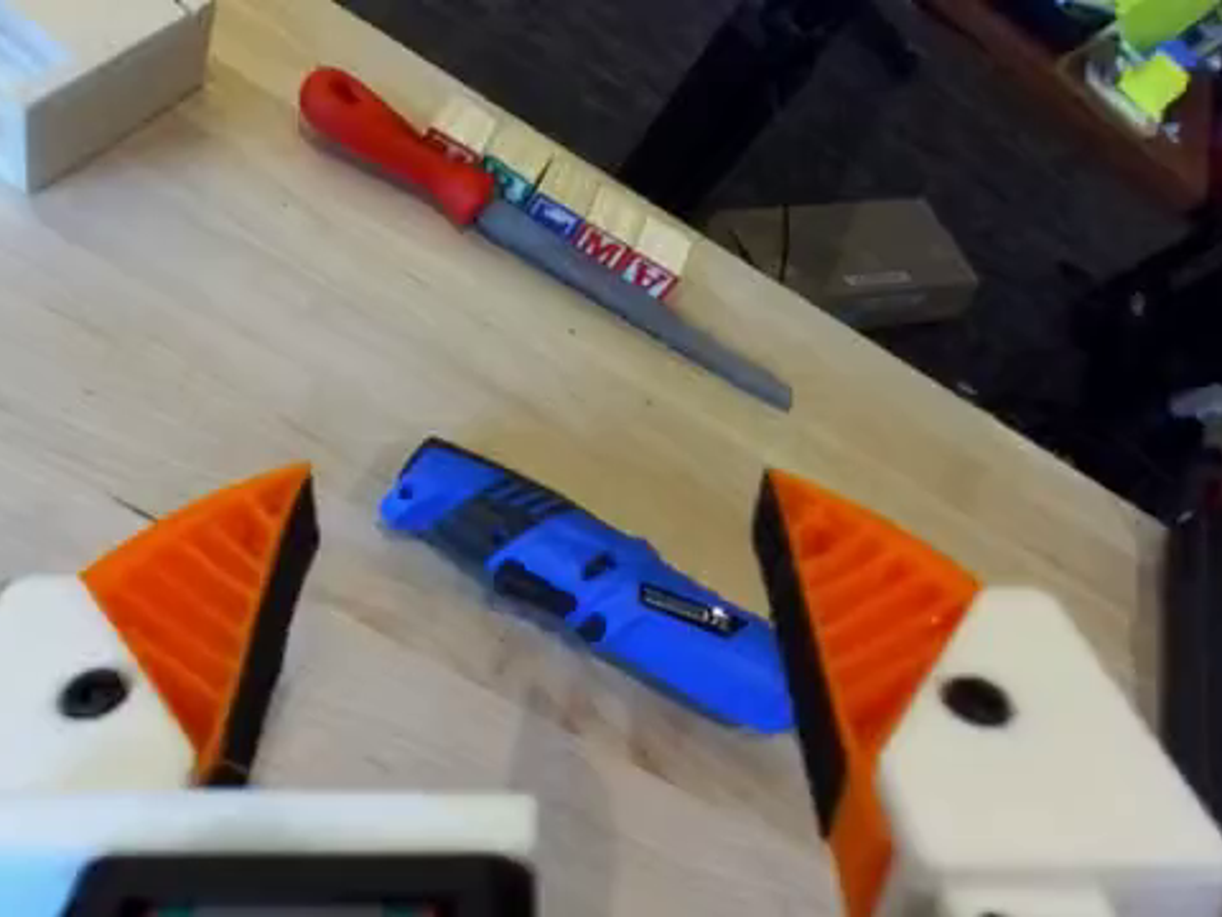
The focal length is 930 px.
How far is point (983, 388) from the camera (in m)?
2.13
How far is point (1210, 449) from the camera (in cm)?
206.9
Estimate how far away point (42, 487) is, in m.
0.34
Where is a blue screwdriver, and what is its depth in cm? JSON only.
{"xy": [594, 592], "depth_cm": 37.3}
